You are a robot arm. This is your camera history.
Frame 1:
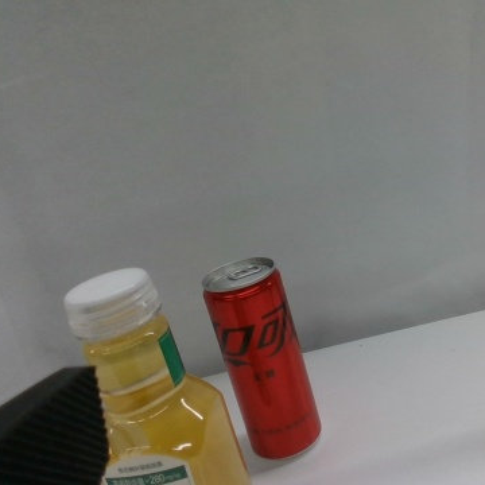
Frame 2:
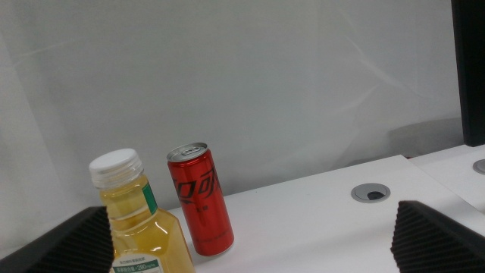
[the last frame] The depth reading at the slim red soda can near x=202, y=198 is 43.0 cm.
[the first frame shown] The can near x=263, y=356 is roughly 5.3 cm across.
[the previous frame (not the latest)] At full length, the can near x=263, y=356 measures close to 15.3 cm.
